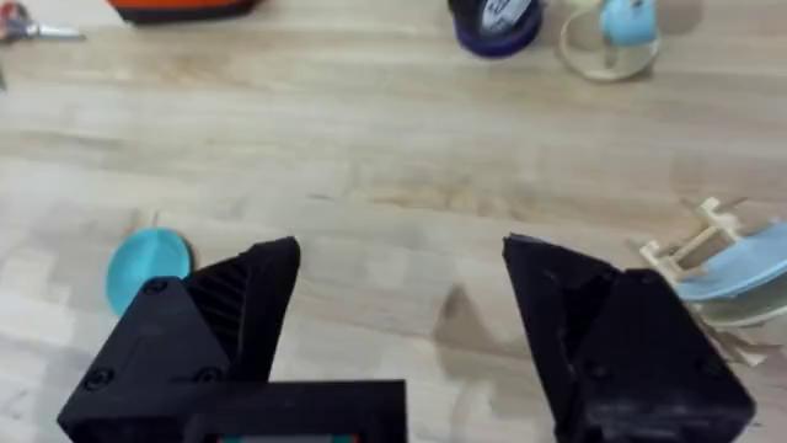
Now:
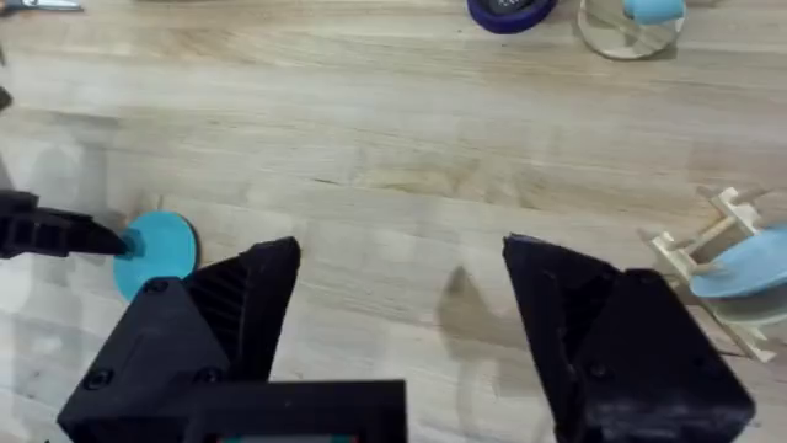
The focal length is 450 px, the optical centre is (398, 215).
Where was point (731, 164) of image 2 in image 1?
[710, 176]
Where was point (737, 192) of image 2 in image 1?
[718, 202]
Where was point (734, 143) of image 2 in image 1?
[712, 156]
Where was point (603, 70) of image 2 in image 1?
[586, 90]
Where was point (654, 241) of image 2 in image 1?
[641, 250]
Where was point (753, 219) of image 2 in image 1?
[734, 227]
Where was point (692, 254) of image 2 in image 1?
[679, 261]
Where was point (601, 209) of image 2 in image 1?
[589, 221]
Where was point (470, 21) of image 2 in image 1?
[458, 47]
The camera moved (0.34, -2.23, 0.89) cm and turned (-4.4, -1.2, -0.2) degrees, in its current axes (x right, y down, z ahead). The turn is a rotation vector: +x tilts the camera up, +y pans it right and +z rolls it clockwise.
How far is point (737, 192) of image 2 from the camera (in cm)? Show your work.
Same point in image 1: (718, 202)
Lens distortion: small
Corrected for the turn = (718, 202) rotated by (4.4, 1.2, 0.2) degrees = (734, 168)
Disparity in y = 168 - 192 = -24 px
Pixels from centre = 168 - 215 = -47 px
Depth = (focal length * move down - pixels from centre * move ahead) / disparity = (450 * (-2.23) - (-47) * 0.89) / (-24) = (-1003.5 - (-41.83)) / (-24) = -961.67 / (-24) = 40.1 cm
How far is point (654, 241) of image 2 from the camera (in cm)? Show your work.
Same point in image 1: (641, 250)
Lens distortion: small
Corrected for the turn = (641, 250) rotated by (4.4, 1.2, 0.2) degrees = (652, 216)
Disparity in y = 216 - 241 = -25 px
Pixels from centre = 216 - 215 = 1 px
Depth = (focal length * move down - pixels from centre * move ahead) / disparity = (450 * (-2.23) - 1 * 0.89) / (-25) = (-1003.5 - 0.89) / (-25) = -1004.39 / (-25) = 40.2 cm
